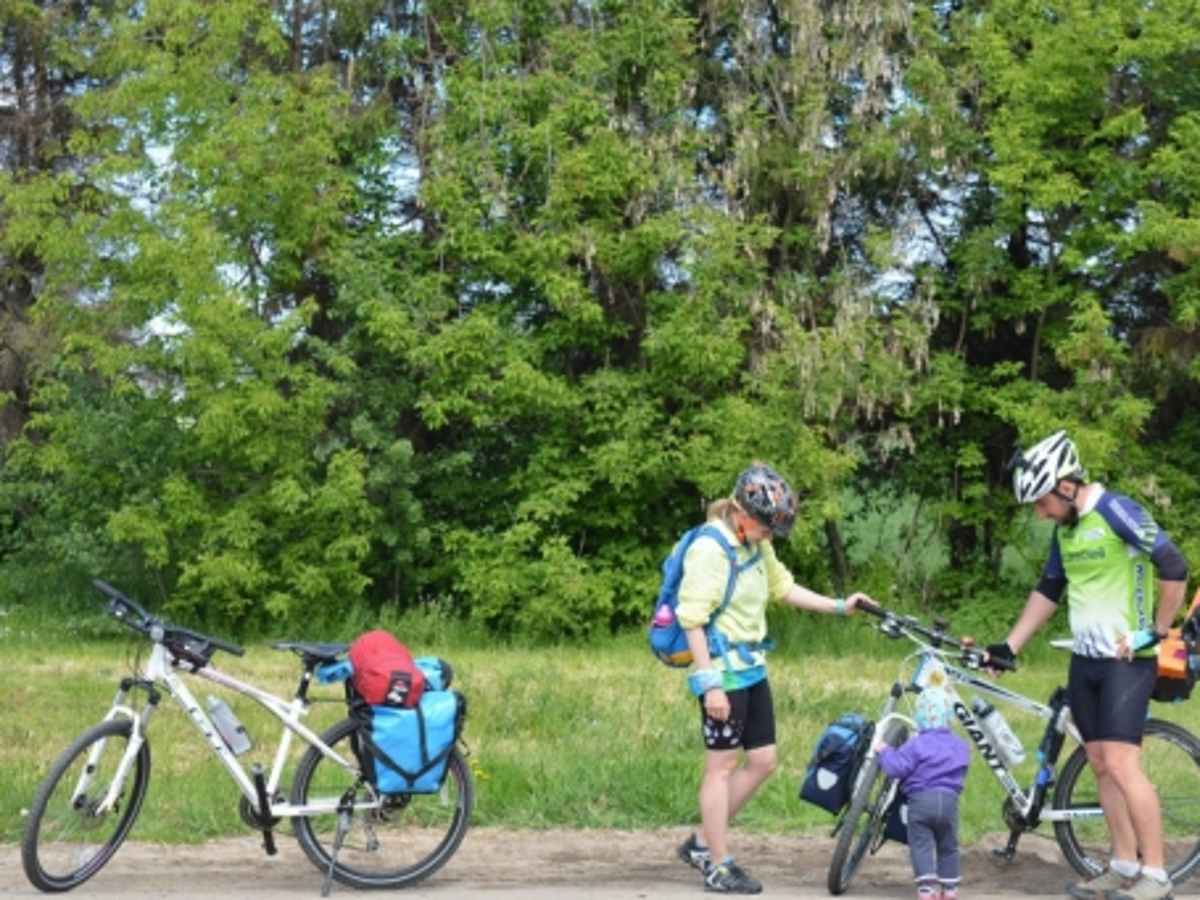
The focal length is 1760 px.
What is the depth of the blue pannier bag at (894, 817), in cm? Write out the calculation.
Endpoints: (898, 789), (899, 844)
Actual size ~ 25.5 cm
Size in pixels = sqrt((899 - 898)**2 + (844 - 789)**2) = 55 px
Depth = focal length * actual size / size in pixels = 1760 * 25.5 / 55 = 816.0 cm
